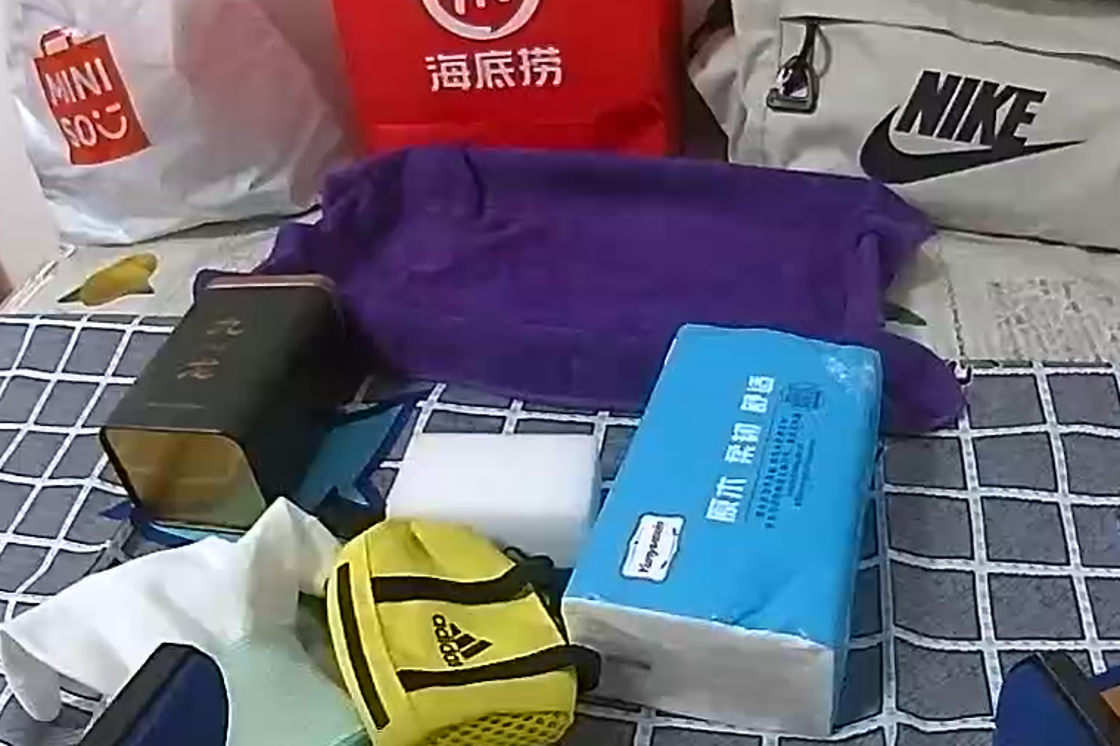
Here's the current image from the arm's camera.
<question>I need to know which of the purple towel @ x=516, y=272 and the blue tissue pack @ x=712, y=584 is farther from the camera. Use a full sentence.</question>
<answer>Given the purple towel @ x=516, y=272 and the blue tissue pack @ x=712, y=584, the farther one from the lens is the purple towel.</answer>
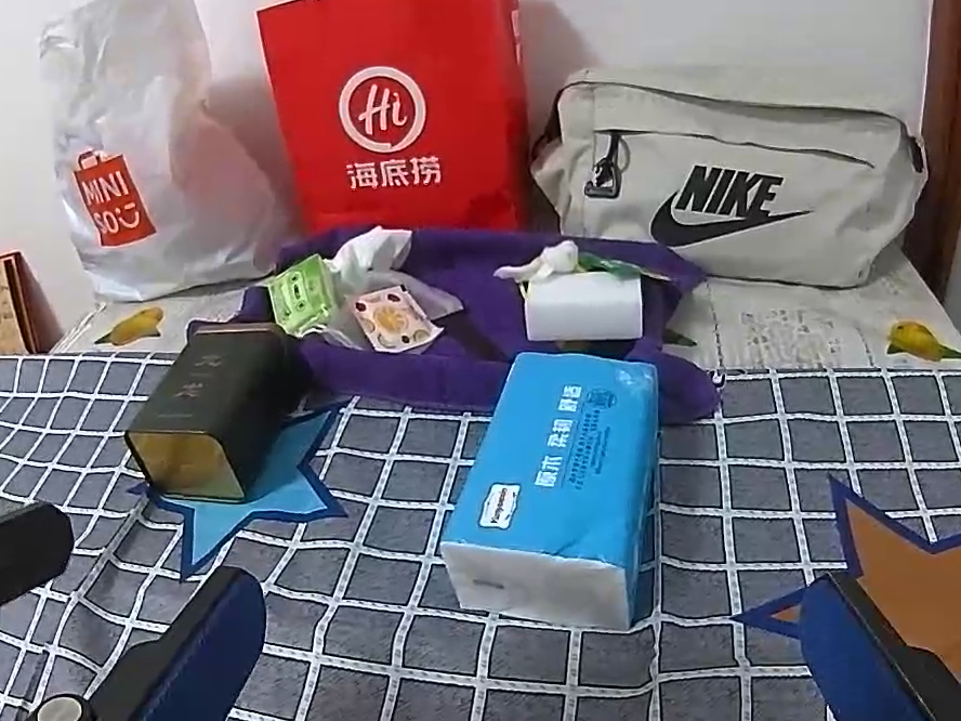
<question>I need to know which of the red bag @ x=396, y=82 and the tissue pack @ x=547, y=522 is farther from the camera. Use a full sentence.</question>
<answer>Given the red bag @ x=396, y=82 and the tissue pack @ x=547, y=522, the farther one from the lens is the red bag.</answer>
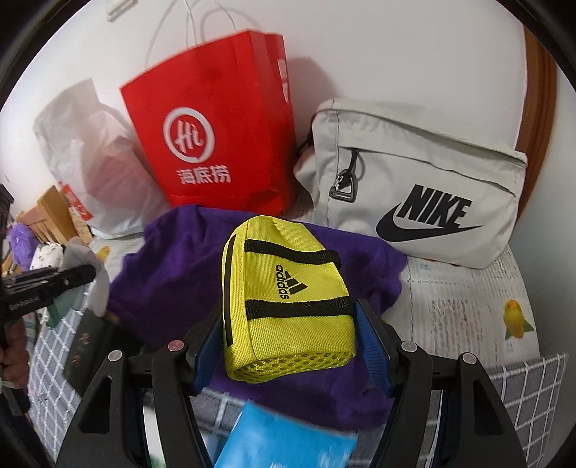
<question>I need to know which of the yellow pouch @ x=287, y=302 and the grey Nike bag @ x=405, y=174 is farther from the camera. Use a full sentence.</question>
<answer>Given the yellow pouch @ x=287, y=302 and the grey Nike bag @ x=405, y=174, the farther one from the lens is the grey Nike bag.</answer>
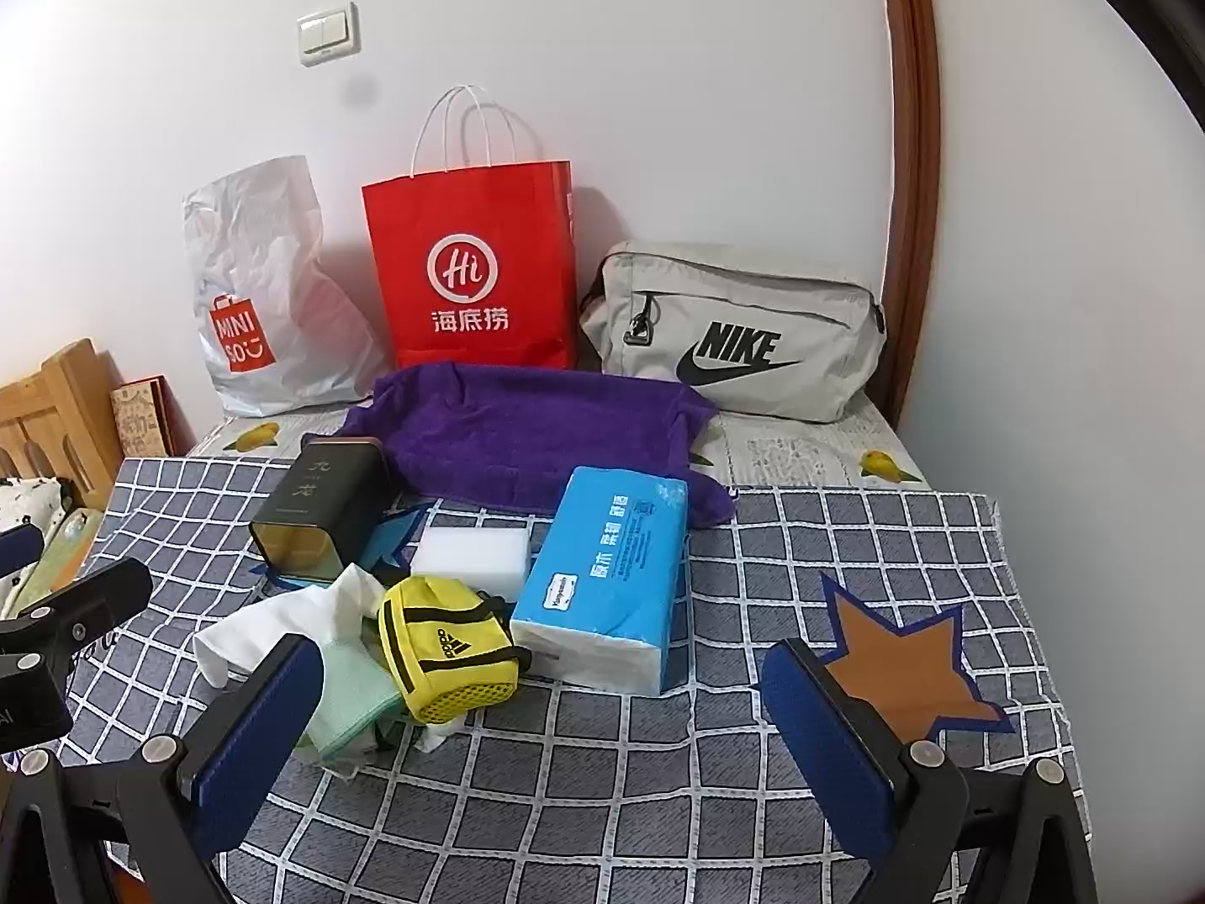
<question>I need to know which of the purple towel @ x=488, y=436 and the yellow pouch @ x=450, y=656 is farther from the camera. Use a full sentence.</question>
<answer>Given the purple towel @ x=488, y=436 and the yellow pouch @ x=450, y=656, the farther one from the lens is the purple towel.</answer>
